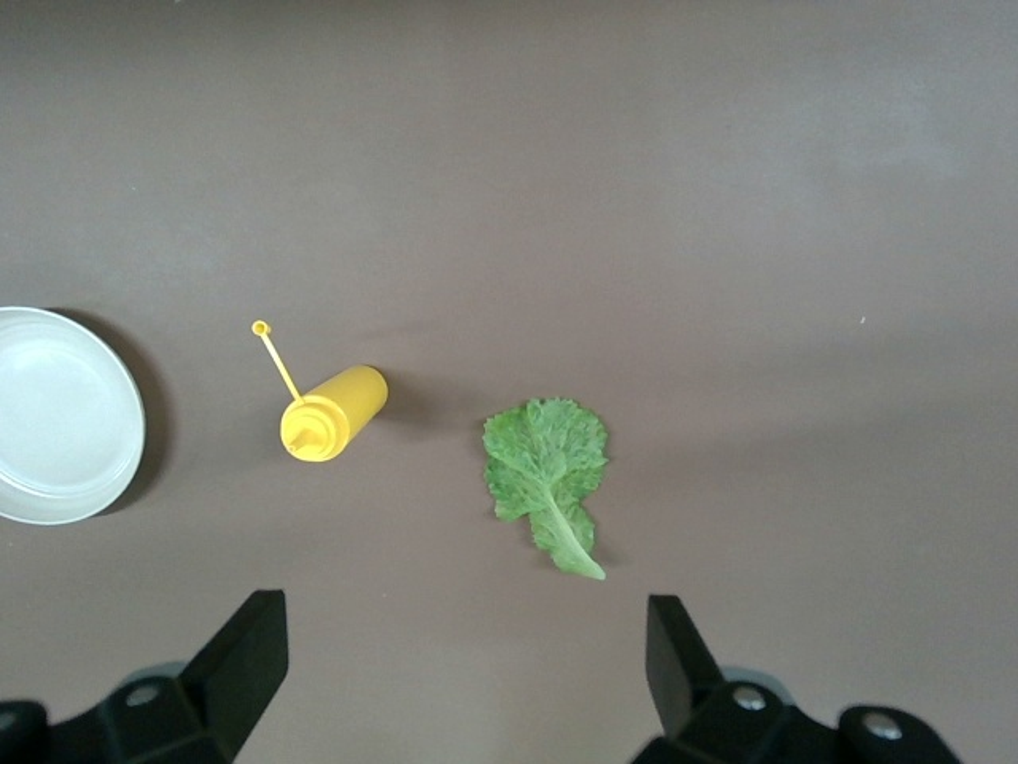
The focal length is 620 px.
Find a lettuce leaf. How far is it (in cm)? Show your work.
Location: (546, 462)
Edges: (542, 550), (546, 398)
Apparent span = √((546 − 542)² + (550 − 398)²) = 152 px
True span ≈ 13.8 cm
Depth = focal length × true span / apparent span = 620 × 13.8 / 152 = 56.3 cm
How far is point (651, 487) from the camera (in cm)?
57.4
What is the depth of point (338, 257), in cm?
53.8
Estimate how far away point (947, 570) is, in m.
0.59
